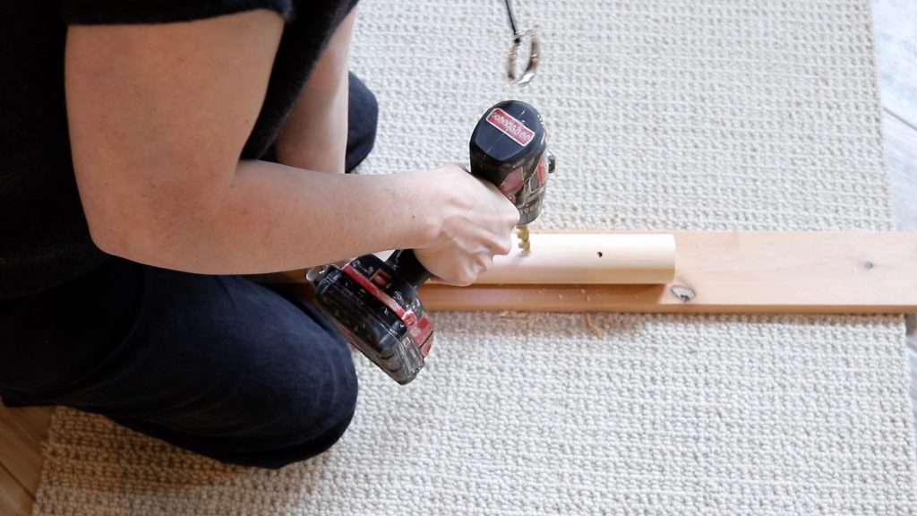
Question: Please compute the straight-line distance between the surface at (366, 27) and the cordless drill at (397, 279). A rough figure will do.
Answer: About 427 mm

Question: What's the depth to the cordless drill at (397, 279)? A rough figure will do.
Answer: About 956 mm

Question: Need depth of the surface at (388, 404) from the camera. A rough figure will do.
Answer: About 1162 mm

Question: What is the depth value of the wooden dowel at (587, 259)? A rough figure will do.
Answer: About 1126 mm

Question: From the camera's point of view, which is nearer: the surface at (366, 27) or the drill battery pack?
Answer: The drill battery pack

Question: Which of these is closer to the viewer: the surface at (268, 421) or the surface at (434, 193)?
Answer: The surface at (434, 193)

